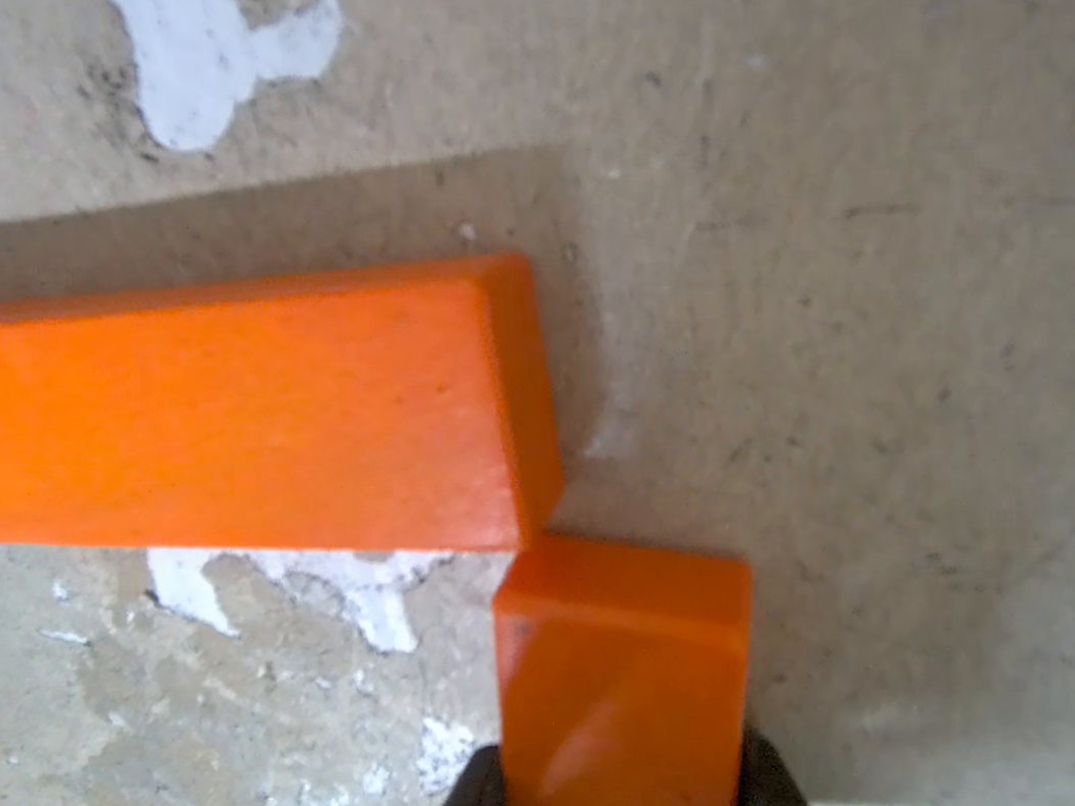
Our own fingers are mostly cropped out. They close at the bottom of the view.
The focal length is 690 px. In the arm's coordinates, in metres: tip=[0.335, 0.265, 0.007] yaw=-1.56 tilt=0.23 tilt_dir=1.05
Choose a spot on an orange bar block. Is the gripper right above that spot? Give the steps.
Orange bar block: at (619, 627)
Spot straight below the gripper: (621, 781)
Error right in the image ≈ 0.001 m
Error up in the image ≈ 0.031 m
Image right, in the arm's axes = (cos(yaw), sin(yaw)) = (cos(-1.56), sin(-1.56)) = (0.011, -1.000)
Image up, in the arm's axes = (-sin(yaw), cos(yaw)) = (1.000, 0.011)
Move = error right × image right + error up × image up = 0.001 × (0.011, -1.000) + 0.031 × (1.000, 0.011) = (0.031, -0.001) m
Target = tip + move = (0.335, 0.265) + (0.031, -0.001) = (0.366, 0.264) m
Distance to move = √(0.031² + (-0.001)²) = 0.031 m
Lined up (within 0.02 m)? 0.031 ≥ 0.02, so no
